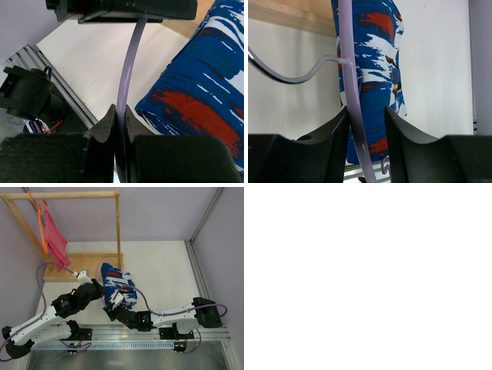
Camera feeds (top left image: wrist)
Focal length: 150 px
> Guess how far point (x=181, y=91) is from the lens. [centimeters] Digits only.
13.6
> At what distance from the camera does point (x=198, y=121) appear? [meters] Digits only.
0.130
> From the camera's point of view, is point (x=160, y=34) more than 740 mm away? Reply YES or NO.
NO
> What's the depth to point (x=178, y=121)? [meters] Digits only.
0.131
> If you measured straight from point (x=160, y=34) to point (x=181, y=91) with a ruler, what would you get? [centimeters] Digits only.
30.9
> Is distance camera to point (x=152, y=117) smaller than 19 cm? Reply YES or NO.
YES
